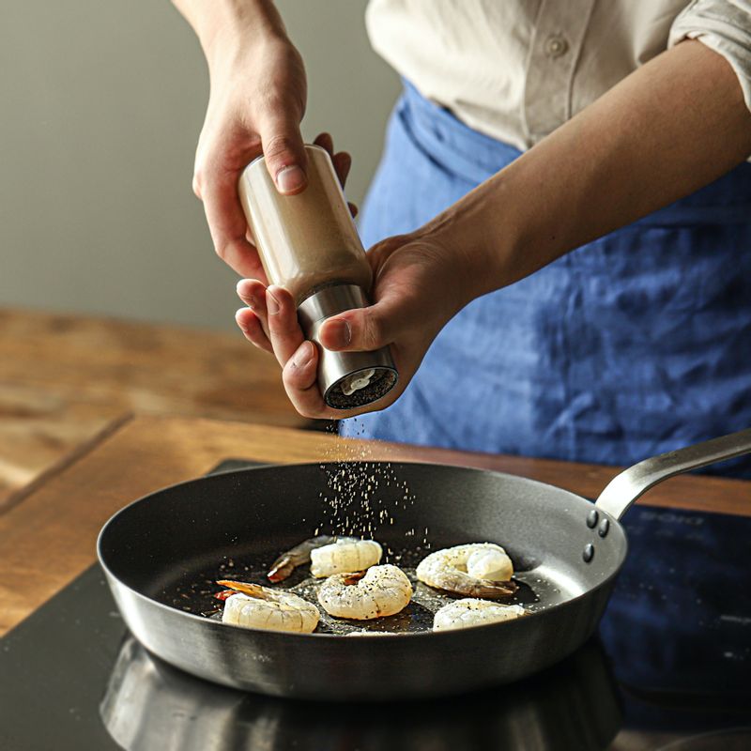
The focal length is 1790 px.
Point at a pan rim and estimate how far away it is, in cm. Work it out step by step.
Location: (359, 636)
Edges: (99, 558), (621, 565)
Apparent size = sqrt((621 - 99)^2 + (565 - 558)^2) = 522 px
Real size ≈ 25.0 cm
Depth = focal length * real size / apparent size = 1790 * 25.0 / 522 = 85.7 cm
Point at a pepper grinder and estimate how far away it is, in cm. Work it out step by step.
Location: (317, 268)
Edges: (261, 156), (366, 404)
Apparent size = sqrt((366 - 261)^2 + (404 - 156)^2) = 269 px
Real size ≈ 14.2 cm
Depth = focal length * real size / apparent size = 1790 * 14.2 / 269 = 94.5 cm
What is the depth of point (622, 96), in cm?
105.5
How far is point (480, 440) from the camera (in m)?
1.30
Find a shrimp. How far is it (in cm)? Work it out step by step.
Location: (469, 571)
Edges: (417, 567), (513, 574)
Apparent size = sqrt((513 - 417)^2 + (574 - 567)^2) = 96 px
Real size ≈ 5.2 cm
Depth = focal length * real size / apparent size = 1790 * 5.2 / 96 = 97.0 cm
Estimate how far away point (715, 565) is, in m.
1.03
